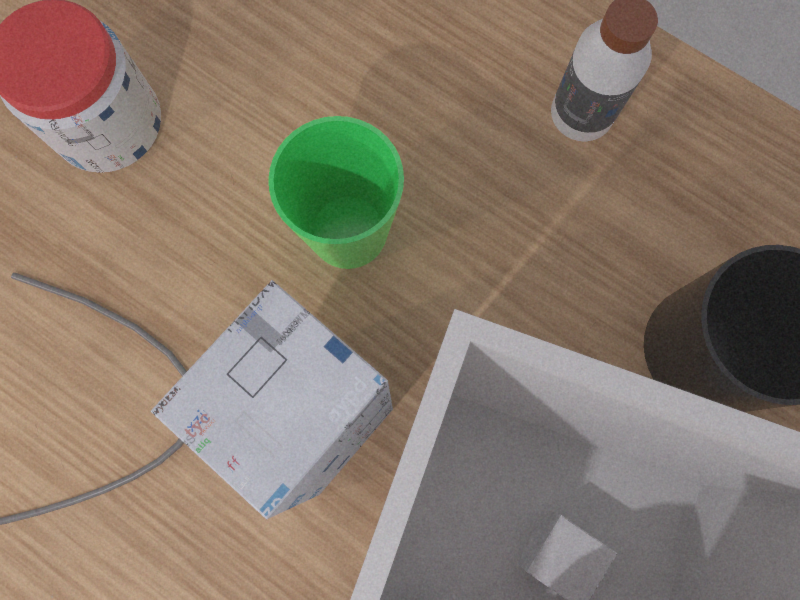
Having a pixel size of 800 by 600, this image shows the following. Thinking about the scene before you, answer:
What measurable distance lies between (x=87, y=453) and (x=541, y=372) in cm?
33.8

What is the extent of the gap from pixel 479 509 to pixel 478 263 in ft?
0.545

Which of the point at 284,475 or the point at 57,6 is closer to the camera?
the point at 284,475

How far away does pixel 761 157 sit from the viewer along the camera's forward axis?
540 millimetres

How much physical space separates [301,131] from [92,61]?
0.446 ft

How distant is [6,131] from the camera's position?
545mm

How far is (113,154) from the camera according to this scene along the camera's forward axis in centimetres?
51.1

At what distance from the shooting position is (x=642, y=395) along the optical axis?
287 mm

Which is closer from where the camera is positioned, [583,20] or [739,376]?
[739,376]

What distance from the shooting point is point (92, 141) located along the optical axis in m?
0.486

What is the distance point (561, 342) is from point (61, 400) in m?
0.341

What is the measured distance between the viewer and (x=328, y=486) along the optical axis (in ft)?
1.619

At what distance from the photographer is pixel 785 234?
528 millimetres

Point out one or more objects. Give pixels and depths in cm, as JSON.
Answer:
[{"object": "box", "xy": [276, 404], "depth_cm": 30.8}, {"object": "block", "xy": [566, 558], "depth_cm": 44.4}]

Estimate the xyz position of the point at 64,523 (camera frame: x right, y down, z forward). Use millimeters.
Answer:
(-219, 146, 489)

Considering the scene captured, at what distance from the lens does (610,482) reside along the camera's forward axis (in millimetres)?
491

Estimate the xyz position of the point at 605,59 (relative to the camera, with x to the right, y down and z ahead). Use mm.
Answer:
(123, -144, 450)

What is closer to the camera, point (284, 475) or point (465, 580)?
point (284, 475)
